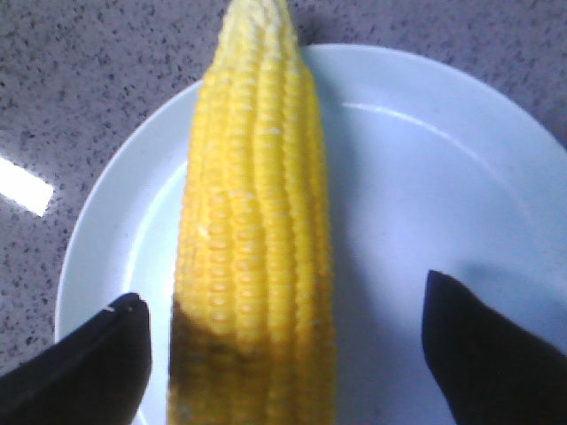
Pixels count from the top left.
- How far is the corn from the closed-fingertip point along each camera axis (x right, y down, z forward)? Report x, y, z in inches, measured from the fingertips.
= (-0.4, 0.3, -0.3)
